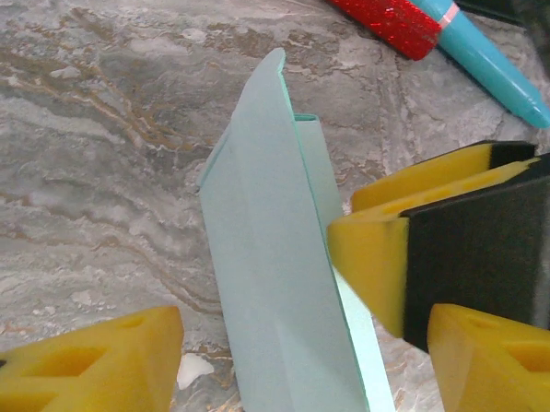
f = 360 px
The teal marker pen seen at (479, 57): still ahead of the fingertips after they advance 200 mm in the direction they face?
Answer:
yes
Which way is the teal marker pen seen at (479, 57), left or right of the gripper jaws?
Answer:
right
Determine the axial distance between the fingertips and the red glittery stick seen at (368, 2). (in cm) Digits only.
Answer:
29.2
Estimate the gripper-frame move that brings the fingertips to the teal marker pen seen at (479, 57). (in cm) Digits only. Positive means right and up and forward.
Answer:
+17.8, +3.7, +31.9
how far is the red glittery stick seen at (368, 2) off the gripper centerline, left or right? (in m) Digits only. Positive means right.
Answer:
+0.057
